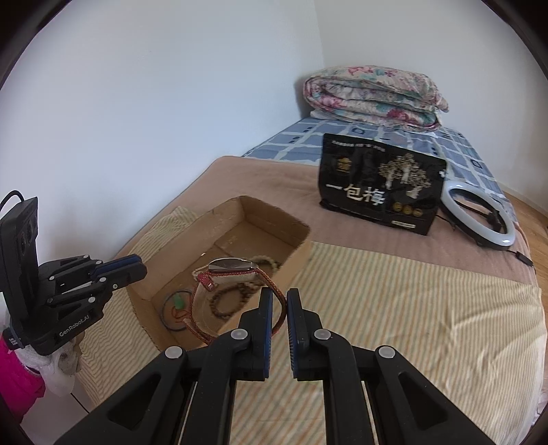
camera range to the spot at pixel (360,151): 328 mm.
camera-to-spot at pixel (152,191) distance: 484 mm.
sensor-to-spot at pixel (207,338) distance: 107 mm.
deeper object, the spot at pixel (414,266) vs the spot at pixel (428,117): The spot at pixel (428,117).
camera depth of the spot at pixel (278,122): 883 mm.
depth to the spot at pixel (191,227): 336 mm.
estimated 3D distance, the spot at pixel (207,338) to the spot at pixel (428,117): 1163 mm.
